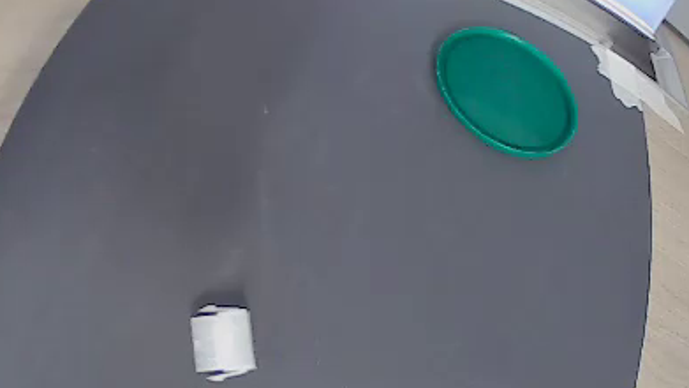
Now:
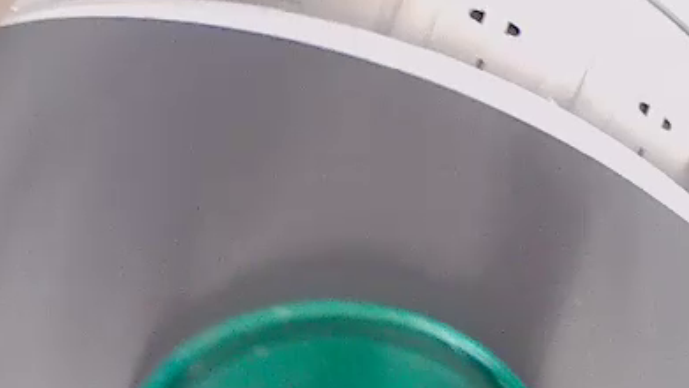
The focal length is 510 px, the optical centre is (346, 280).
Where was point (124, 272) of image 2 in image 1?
[422, 23]
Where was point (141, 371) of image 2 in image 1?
[434, 45]
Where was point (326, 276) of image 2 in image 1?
[480, 30]
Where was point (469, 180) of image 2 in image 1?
[507, 18]
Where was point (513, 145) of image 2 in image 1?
[515, 13]
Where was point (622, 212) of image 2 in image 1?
[549, 31]
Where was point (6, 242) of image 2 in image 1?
[358, 12]
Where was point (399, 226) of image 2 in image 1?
[493, 24]
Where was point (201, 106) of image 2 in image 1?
out of view
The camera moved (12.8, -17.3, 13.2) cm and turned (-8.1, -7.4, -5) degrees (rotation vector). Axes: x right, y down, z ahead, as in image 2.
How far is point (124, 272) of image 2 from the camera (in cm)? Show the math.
Match in image 1: (422, 23)
Lens distortion: too large to triangulate
Depth ≈ 8.3 cm
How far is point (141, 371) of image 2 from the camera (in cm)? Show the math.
Match in image 1: (434, 45)
Lens distortion: too large to triangulate
Depth ≈ 8.2 cm
